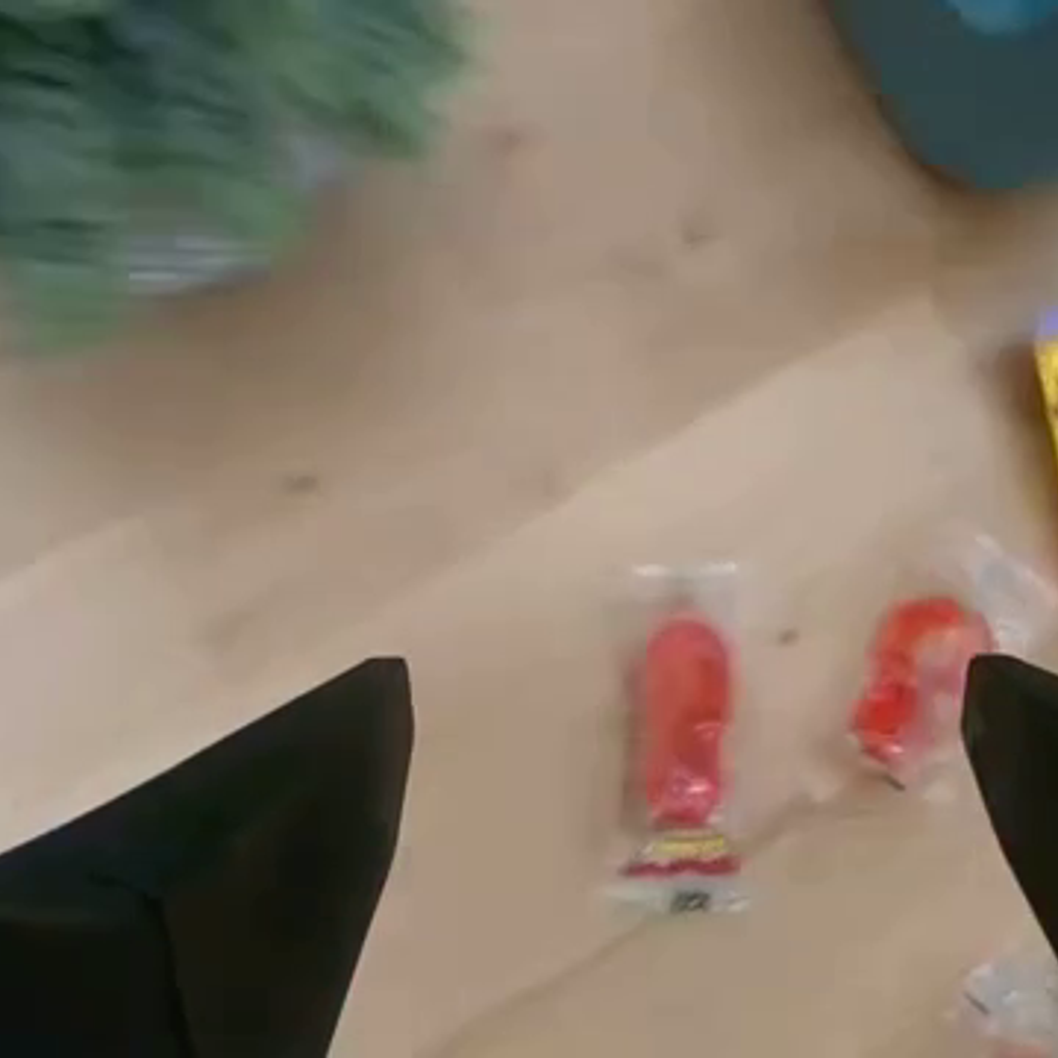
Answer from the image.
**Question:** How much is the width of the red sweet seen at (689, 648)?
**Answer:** 0.8 inches

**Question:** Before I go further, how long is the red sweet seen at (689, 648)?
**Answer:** 1.9 inches

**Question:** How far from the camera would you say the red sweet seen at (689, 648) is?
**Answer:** 8.7 inches

